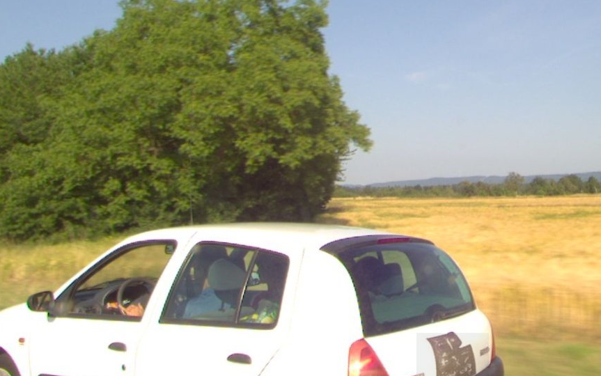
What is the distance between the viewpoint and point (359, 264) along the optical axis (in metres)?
3.17

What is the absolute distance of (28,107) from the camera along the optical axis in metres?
34.7

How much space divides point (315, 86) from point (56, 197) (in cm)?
1180

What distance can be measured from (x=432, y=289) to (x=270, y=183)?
32.7 meters

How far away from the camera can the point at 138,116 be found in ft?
89.9

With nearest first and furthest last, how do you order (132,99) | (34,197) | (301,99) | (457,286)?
(457,286)
(301,99)
(132,99)
(34,197)

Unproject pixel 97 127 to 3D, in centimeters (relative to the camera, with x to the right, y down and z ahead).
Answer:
(-736, -216, 2684)

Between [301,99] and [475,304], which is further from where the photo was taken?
[301,99]

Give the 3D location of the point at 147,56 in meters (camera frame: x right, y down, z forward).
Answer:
(-6.24, -5.25, 29.99)

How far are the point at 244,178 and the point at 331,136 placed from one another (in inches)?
284

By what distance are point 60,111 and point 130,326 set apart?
99.0 ft

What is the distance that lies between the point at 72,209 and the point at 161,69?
673 centimetres

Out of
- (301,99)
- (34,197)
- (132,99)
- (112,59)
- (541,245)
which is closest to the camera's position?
(541,245)

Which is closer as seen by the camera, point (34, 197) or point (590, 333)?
point (590, 333)

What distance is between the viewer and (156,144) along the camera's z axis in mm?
34311

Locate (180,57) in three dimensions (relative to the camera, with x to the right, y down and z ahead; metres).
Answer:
(-4.31, -4.63, 26.46)

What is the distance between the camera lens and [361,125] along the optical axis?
1197 inches

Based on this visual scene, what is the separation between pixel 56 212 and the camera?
29670 mm

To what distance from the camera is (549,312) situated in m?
8.92

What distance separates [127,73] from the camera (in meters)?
27.9

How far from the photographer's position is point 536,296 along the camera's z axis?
29.1 feet

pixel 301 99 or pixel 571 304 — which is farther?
pixel 301 99

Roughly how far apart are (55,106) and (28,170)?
331cm
